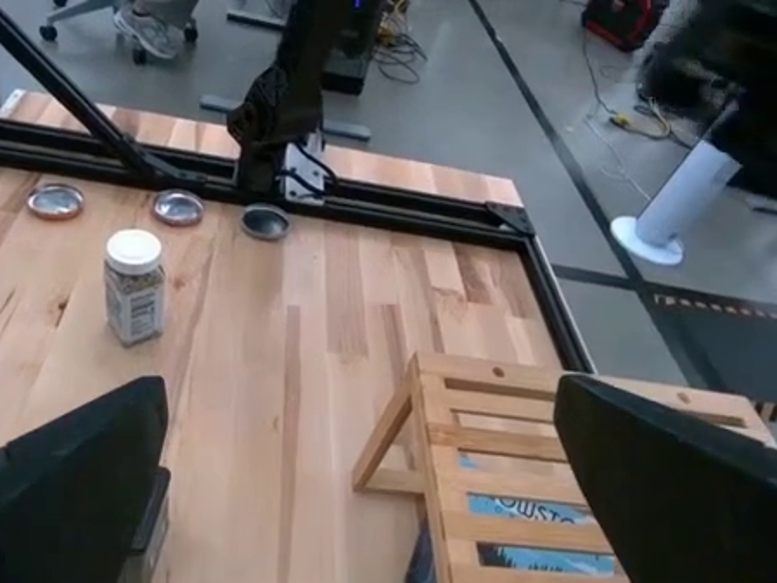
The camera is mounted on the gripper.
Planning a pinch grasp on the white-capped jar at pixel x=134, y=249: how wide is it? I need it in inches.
roughly 1.9 inches
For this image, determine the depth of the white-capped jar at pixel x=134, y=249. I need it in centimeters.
roughly 47.3 centimeters
